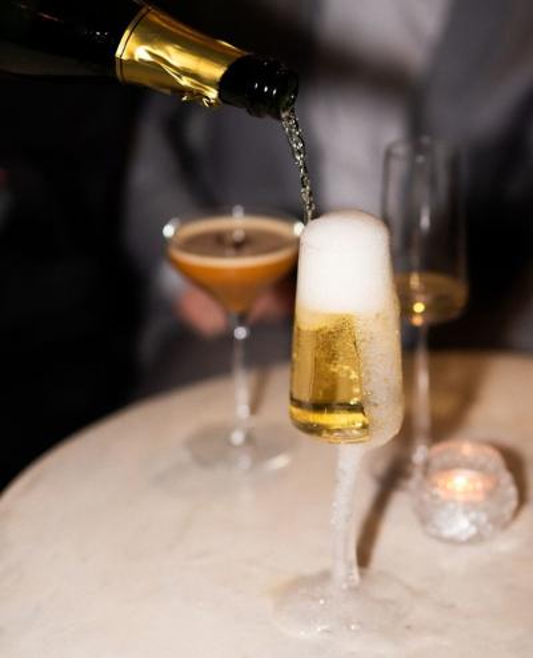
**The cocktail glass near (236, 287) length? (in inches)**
8in

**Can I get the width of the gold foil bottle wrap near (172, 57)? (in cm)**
4cm

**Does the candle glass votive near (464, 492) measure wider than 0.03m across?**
yes

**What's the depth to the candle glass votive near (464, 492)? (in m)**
1.03m

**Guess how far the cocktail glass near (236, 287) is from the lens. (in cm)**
121cm

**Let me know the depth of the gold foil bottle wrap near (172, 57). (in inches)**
36in

